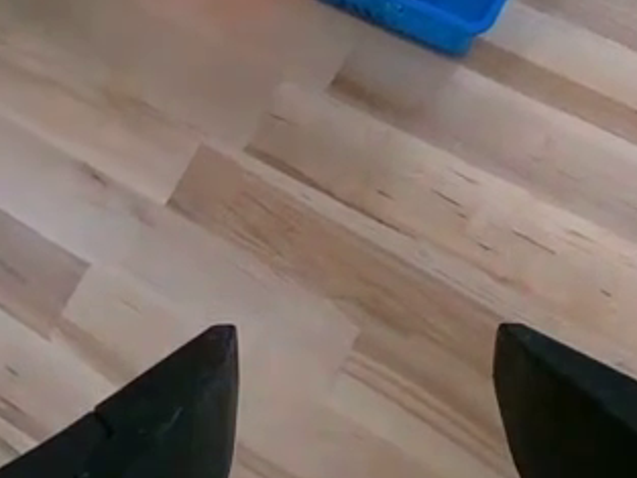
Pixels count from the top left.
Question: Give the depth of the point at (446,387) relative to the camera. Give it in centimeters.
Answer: 30.4 cm

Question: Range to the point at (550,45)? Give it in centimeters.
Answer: 32.8 cm

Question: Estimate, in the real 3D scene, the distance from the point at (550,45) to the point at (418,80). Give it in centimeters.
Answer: 6.7 cm

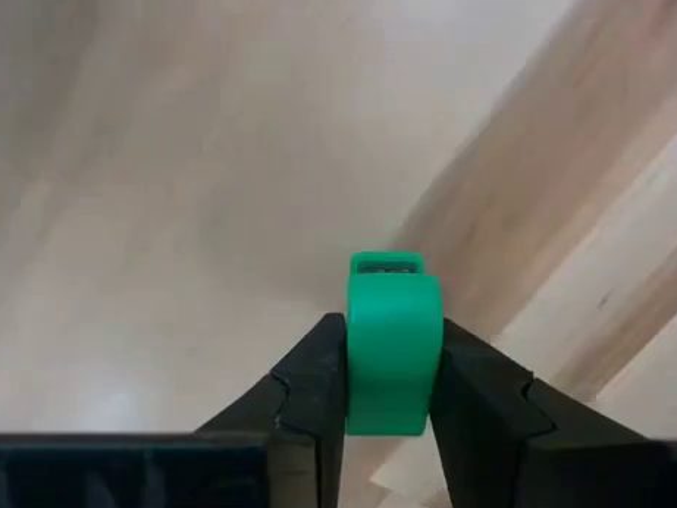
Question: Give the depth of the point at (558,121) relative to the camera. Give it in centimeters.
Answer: 11.4 cm

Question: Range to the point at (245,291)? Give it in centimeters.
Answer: 11.7 cm

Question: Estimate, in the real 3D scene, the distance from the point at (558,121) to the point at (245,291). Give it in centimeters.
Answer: 8.6 cm

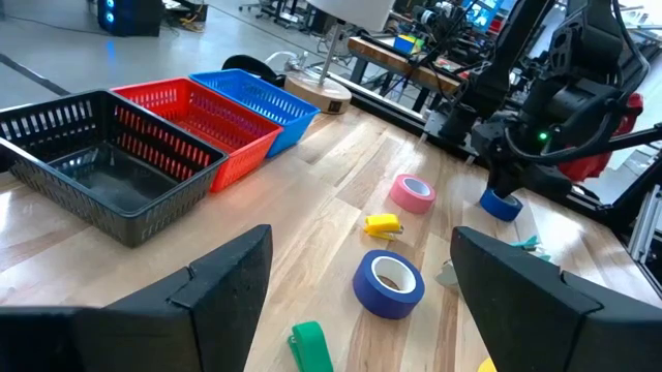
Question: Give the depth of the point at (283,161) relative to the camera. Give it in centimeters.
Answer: 45.6 cm

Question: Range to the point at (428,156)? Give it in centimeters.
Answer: 67.0 cm

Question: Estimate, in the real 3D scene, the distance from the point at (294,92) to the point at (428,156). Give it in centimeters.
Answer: 29.6 cm

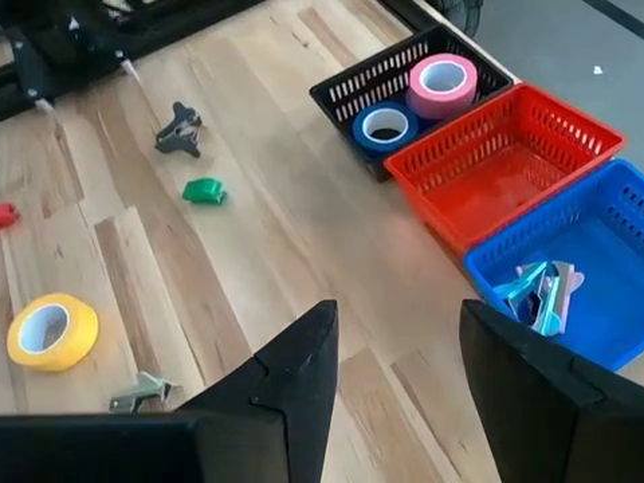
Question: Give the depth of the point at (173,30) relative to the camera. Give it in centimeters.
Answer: 57.1 cm

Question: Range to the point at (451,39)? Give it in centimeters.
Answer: 42.2 cm

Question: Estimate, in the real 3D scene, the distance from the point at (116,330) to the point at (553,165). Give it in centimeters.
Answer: 41.5 cm

